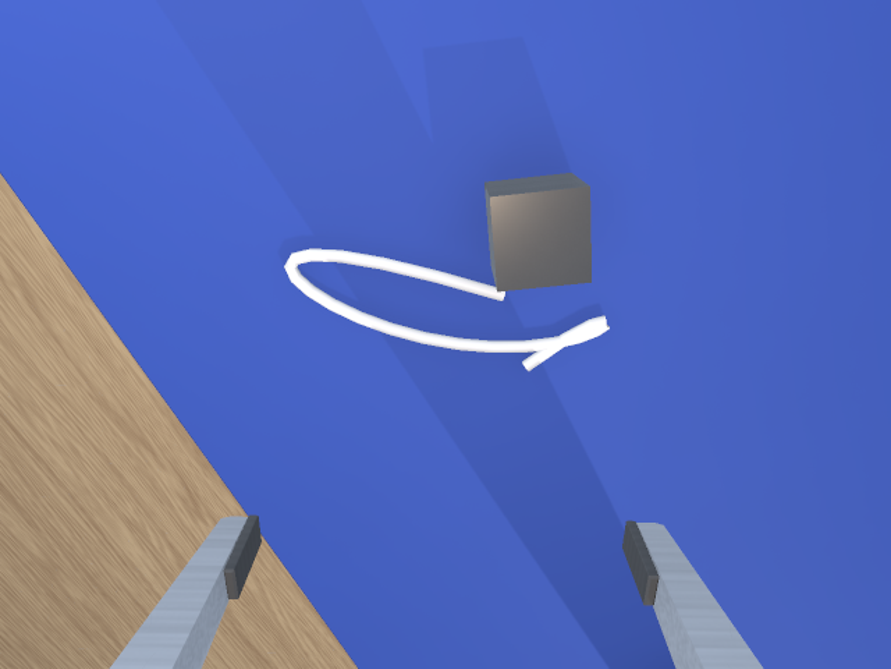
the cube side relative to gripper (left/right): right
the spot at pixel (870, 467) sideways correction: right 0.261 m
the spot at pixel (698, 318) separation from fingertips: 0.242 m
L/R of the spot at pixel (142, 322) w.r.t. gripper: left
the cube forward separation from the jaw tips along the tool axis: 0.152 m
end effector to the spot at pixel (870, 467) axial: 0.198 m
